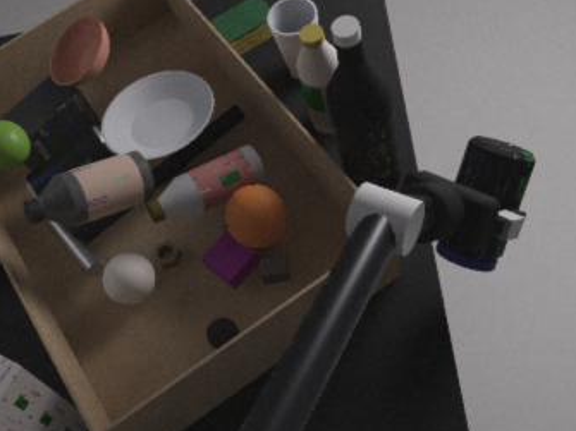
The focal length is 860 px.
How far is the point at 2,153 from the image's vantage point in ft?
3.694

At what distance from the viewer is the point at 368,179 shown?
3.630 ft

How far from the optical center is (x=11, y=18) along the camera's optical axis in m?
2.759

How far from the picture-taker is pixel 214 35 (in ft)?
3.924

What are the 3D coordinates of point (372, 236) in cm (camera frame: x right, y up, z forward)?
(7.4, -1.8, 76.2)

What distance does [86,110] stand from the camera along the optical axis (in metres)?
1.249

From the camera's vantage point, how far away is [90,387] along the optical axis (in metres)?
1.077

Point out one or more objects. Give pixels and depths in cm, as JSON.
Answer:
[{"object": "hammer", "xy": [162, 174], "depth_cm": 119.7}, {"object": "bowl", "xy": [79, 52], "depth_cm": 125.5}]

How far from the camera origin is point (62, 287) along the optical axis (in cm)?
116.4

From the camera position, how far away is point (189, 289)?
112.8 centimetres
